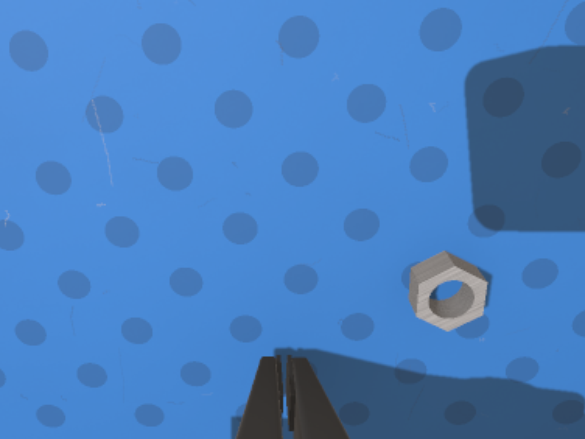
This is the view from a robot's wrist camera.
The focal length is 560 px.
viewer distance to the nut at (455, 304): 14.6cm
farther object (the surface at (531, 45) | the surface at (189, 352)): the surface at (189, 352)
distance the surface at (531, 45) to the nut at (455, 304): 6.3cm
